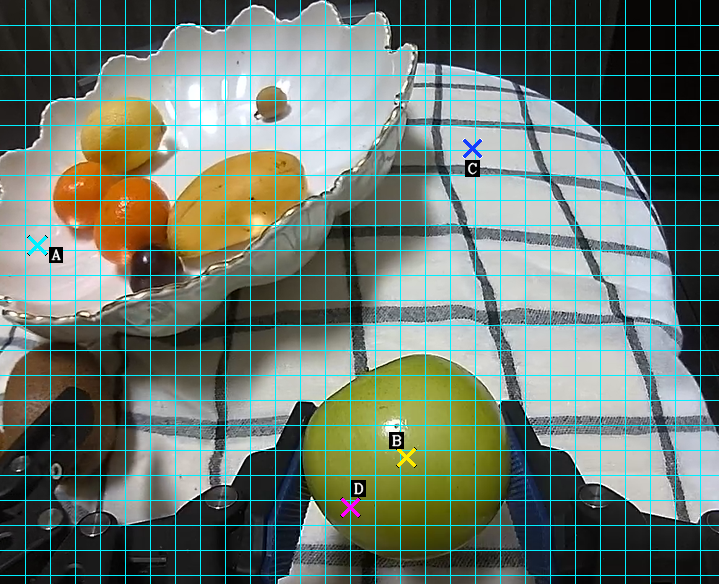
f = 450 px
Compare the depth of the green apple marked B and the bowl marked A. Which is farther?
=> It's the bowl.
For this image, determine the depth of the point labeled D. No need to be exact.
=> It's 0.08 m away.
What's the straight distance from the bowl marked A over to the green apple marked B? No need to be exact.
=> I get 0.27 m.
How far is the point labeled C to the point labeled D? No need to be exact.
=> They're about 0.24 m apart.
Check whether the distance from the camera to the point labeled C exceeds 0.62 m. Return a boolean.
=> false
